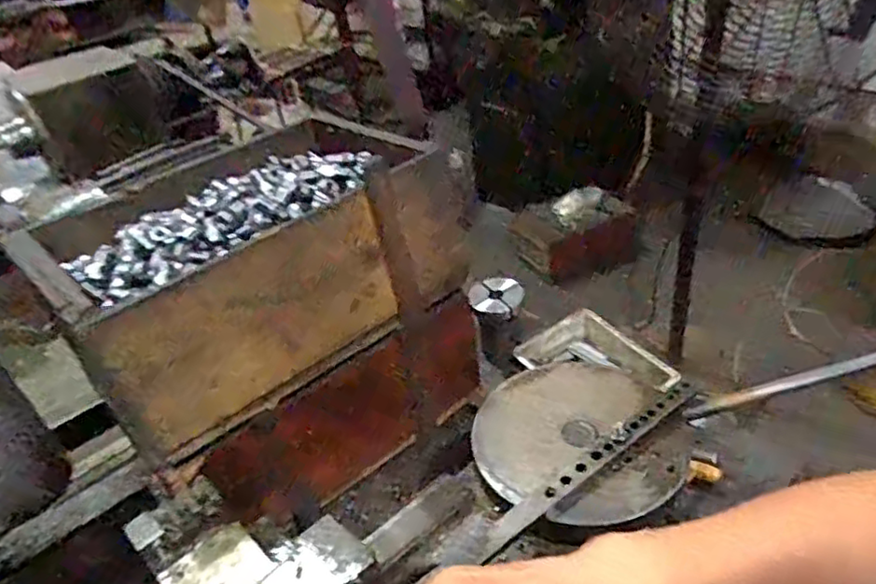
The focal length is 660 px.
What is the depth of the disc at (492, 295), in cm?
83.6
